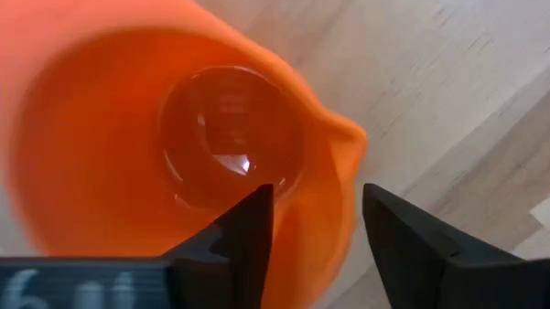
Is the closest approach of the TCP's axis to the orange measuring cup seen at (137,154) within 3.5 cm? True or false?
false

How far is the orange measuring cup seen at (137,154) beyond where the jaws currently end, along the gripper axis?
Estimated 0.5 cm.

